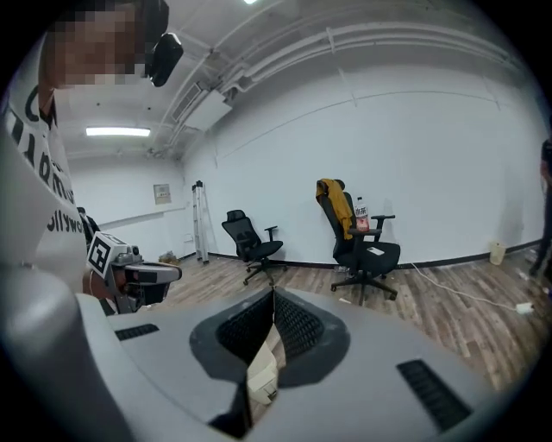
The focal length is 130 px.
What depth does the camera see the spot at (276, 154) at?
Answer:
I'd estimate 1.79 metres.
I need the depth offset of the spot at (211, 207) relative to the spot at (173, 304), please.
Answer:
1.54 metres behind.
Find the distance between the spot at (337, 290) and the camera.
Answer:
Maybe 1.24 metres.
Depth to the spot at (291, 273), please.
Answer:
The camera is 1.83 metres from the spot at (291, 273).
